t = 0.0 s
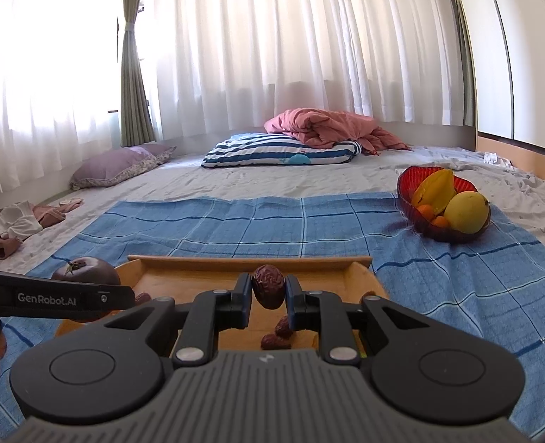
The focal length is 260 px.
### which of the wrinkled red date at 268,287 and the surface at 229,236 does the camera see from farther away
the surface at 229,236

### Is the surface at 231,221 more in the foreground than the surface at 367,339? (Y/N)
N

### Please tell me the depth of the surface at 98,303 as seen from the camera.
about 13.3 cm

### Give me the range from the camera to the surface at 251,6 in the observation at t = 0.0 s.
about 128.4 cm

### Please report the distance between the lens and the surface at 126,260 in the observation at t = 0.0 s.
about 42.8 cm

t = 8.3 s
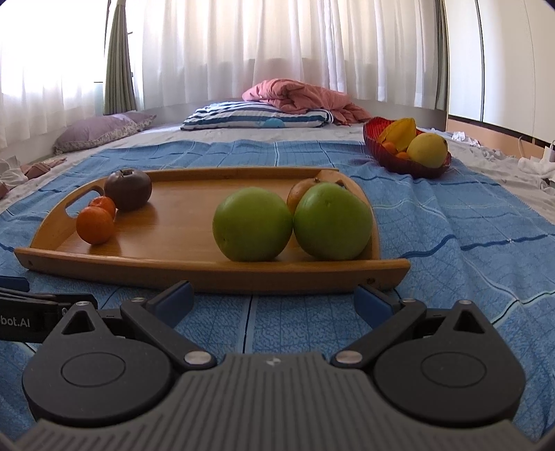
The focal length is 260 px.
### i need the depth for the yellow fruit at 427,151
about 43.8 cm

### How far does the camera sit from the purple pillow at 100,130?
about 110.8 cm

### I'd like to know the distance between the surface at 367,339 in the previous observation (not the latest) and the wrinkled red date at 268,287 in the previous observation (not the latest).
about 6.6 cm

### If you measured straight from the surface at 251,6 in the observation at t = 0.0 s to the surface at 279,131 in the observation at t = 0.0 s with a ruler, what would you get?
about 95.9 cm

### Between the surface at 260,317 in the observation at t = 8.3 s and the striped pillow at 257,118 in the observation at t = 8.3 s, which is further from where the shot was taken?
the striped pillow at 257,118 in the observation at t = 8.3 s

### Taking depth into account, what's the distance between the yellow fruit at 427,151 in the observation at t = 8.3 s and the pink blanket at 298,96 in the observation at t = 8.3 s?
about 81.9 cm

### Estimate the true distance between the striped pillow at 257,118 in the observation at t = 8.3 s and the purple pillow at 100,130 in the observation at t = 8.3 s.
about 85.9 cm

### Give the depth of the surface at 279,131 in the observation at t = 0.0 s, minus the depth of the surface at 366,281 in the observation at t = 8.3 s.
109.9 cm

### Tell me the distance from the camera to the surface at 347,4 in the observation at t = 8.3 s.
about 124.3 cm

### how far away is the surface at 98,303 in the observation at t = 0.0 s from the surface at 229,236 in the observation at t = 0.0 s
about 36.1 cm

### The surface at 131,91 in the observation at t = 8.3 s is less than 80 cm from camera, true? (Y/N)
N

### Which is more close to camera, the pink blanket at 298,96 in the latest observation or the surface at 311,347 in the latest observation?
the surface at 311,347 in the latest observation

